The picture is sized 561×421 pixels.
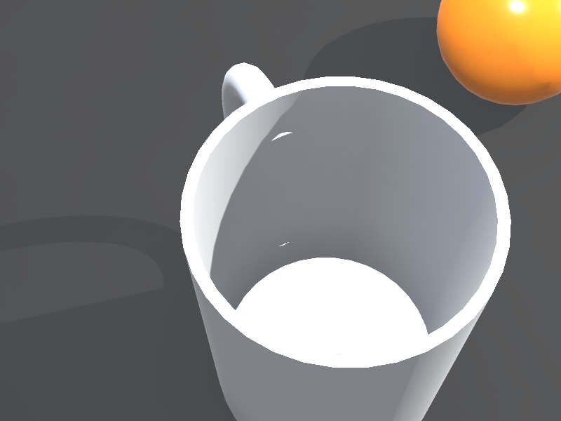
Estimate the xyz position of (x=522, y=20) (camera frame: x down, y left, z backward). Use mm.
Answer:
(-68, -86, -293)

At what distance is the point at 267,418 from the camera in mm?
235

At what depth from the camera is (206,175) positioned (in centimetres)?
20.5

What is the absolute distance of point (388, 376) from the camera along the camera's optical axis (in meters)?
0.18

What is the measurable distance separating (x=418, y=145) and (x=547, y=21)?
0.339ft

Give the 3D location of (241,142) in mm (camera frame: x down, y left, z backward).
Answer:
(-18, 10, -216)

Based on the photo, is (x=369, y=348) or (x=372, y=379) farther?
(x=369, y=348)

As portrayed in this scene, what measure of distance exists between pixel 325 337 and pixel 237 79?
102 millimetres

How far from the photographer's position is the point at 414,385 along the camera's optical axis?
202 mm

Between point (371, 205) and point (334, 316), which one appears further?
point (334, 316)

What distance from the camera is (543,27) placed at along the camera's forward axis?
292 mm

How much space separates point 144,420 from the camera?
279 mm

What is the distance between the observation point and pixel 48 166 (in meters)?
0.33

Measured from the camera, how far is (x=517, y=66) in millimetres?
299

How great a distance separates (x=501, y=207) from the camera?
0.636ft

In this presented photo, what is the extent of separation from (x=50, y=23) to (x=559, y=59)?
0.706ft

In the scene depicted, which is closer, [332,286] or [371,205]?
[371,205]

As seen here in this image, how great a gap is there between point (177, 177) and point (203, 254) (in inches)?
4.42

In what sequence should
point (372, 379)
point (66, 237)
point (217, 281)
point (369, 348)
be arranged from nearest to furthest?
1. point (372, 379)
2. point (217, 281)
3. point (369, 348)
4. point (66, 237)

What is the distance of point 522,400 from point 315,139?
0.400 ft

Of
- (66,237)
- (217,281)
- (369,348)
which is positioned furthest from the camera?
(66,237)

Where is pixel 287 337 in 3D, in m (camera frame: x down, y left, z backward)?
(0.045, -0.002, -0.288)

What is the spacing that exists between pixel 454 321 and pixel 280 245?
112 millimetres
